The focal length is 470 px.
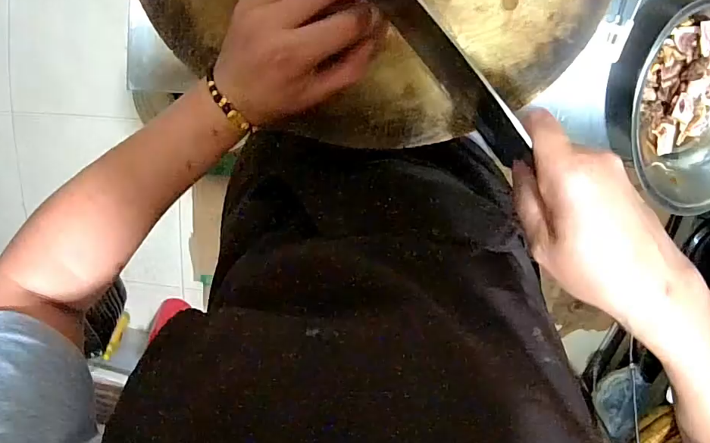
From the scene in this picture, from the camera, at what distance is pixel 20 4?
99.1 cm

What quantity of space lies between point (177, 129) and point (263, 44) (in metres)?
0.09

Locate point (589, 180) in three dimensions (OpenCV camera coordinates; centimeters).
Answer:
(11.4, -1.9, 20.5)

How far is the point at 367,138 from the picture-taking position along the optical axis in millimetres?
382

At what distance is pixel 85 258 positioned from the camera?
27.0cm

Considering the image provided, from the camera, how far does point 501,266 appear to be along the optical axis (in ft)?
0.93

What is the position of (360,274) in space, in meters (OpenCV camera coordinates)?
(0.003, 0.030, 0.265)

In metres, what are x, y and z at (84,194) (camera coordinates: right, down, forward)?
(-0.180, -0.017, 0.272)

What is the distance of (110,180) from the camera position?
0.28 meters

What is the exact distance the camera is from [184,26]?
31.6cm

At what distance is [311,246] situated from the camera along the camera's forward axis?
0.30 m

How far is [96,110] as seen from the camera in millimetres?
1317

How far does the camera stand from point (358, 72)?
302 millimetres
